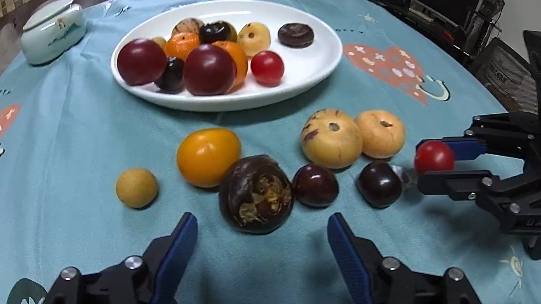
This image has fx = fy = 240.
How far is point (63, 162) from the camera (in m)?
0.149
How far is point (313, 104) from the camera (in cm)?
21.2
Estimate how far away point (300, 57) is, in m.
0.256
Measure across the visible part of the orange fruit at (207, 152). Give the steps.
True size ≈ 4.0 cm
Edge pixels: (187, 180), (226, 129)
Size in the image = √((226 - 187)² + (180 - 129)²) = 64 px
